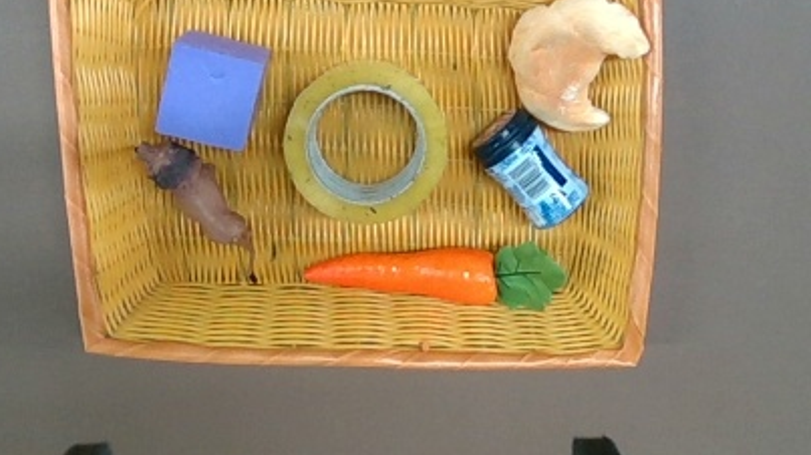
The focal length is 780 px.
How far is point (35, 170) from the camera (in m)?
0.581
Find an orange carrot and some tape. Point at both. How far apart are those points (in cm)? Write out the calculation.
Orange carrot: pixel (443, 274), depth ≈ 57.0 cm
Tape: pixel (345, 200), depth ≈ 54.0 cm
Gap in the image plane ≈ 8.9 cm
Depth gap = 57.0 - 54.0 = 3.0 cm
Straight-line distance = √(gap in the image plane² + depth gap²) = √(8.9² + 3.0²) = 9.4 cm
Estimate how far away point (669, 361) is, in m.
0.613
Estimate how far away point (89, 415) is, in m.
0.614
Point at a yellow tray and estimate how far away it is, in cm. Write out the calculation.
Position in the image: (429, 9)
Edge pixels: (61, 146), (658, 159)
Span in the image = √((658 - 61)² + (159 - 146)²) = 597 px
Real span ≈ 39.5 cm
Distance from the camera = focal length × real span / span in the image = 780 × 39.5 / 597 = 51.6 cm
